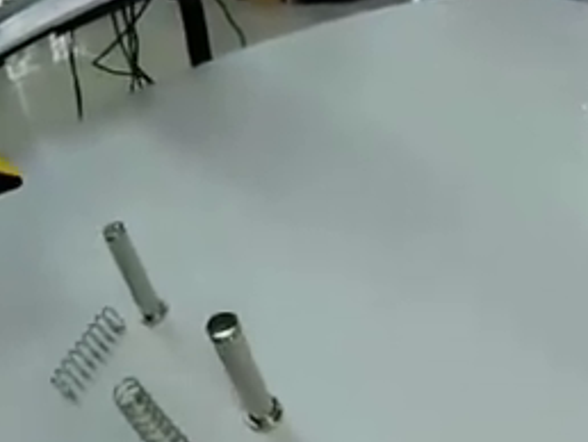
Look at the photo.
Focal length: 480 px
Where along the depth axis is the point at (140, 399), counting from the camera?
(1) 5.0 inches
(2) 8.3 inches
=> (2)
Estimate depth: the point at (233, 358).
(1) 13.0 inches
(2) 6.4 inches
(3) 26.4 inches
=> (2)
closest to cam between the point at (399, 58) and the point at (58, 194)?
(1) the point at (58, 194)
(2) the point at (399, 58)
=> (1)
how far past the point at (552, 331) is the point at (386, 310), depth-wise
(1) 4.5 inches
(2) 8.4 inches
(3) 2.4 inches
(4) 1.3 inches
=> (4)
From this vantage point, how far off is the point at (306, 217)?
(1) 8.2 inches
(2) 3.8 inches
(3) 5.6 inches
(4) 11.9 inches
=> (4)
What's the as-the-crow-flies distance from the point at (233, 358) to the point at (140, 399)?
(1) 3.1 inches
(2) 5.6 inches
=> (1)
